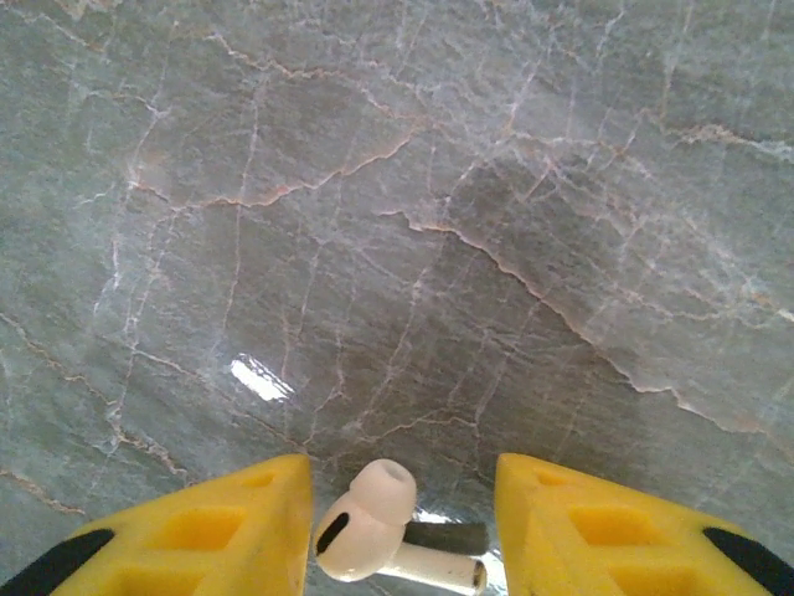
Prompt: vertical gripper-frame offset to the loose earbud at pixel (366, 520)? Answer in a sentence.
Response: Go 0.4 cm down.

